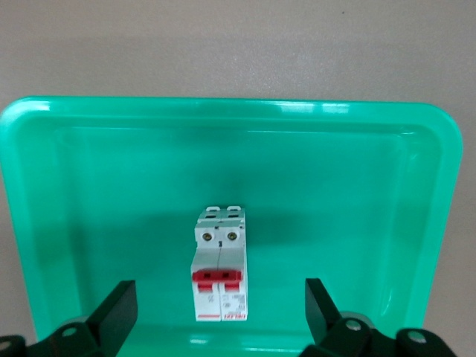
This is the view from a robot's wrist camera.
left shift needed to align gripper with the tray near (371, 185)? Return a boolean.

False

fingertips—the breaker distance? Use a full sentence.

The breaker lies roughly 3.1 centimetres from the fingertips.

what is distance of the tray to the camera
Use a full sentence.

Looking through the camera, the tray is about 23.3 centimetres away.

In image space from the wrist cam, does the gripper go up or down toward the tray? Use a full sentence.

In the camera picture, the vertical way to aim at the tray is up.

